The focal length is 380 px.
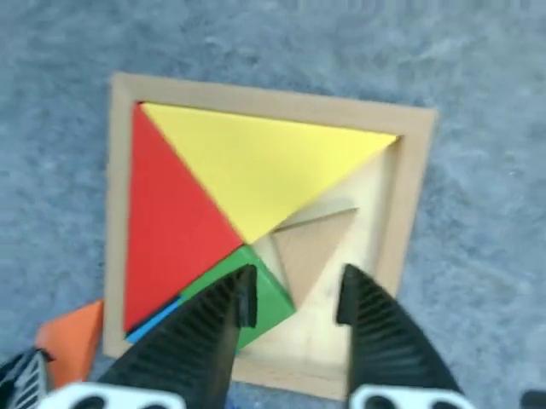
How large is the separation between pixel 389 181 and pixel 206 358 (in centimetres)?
9.2

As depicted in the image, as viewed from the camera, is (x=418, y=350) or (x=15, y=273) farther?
(x=15, y=273)

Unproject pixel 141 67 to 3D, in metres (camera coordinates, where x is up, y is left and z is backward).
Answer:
(0.054, 0.056, -0.153)

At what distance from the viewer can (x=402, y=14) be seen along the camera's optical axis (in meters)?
0.137

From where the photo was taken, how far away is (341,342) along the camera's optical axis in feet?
0.535

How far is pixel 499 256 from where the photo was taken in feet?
0.487

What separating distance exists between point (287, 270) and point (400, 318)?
0.065m

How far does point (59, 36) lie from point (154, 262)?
0.325 ft

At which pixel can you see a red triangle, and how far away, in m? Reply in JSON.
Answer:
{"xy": [166, 231], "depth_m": 0.155}

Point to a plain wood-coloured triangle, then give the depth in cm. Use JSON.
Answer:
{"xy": [310, 244], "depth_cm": 15.4}

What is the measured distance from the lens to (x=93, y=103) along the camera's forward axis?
0.520 ft

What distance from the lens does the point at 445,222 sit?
14.9 centimetres

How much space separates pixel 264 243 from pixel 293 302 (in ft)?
0.089

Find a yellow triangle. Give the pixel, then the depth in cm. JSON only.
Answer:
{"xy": [256, 161], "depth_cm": 14.4}

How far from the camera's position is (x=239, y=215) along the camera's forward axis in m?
0.149

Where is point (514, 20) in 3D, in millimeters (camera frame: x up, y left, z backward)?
(63, -80, -132)

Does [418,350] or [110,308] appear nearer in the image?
[418,350]

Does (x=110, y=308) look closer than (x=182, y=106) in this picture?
No

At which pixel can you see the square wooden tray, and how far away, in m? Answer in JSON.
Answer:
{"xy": [256, 92], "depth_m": 0.140}

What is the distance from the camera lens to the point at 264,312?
15.6cm

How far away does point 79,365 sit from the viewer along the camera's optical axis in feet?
0.562
